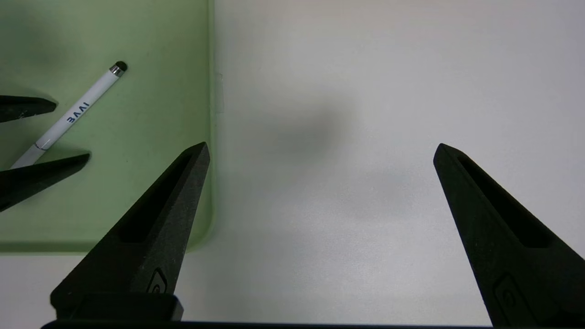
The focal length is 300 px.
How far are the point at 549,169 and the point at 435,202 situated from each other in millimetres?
95

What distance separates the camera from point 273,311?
241 millimetres

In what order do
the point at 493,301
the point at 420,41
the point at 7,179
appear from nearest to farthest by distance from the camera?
the point at 493,301 < the point at 7,179 < the point at 420,41

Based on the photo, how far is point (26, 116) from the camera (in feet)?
0.729

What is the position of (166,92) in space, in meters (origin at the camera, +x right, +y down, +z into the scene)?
(-0.103, -0.059, 0.236)

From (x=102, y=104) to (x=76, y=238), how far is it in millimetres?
110

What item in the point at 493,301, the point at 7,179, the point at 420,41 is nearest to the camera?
the point at 493,301

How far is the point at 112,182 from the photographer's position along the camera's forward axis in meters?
0.238

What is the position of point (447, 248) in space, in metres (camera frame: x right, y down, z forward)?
(0.123, 0.066, 0.238)

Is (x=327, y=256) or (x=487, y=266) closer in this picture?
(x=487, y=266)

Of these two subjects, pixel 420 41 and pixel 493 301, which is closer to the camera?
pixel 493 301

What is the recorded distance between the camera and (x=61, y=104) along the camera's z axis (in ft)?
0.774

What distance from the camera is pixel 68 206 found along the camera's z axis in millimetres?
238

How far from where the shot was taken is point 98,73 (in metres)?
0.235

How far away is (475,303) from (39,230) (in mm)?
360

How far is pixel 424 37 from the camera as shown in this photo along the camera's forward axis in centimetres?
23.5

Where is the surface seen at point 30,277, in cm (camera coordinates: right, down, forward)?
(-21.7, 9.1, 24.1)

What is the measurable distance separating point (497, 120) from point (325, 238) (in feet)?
0.549

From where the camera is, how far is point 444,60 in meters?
0.235

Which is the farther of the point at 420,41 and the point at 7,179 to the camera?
the point at 420,41

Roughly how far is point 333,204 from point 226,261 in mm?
98

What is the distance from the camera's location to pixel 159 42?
0.770 ft

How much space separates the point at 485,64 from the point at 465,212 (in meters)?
0.199
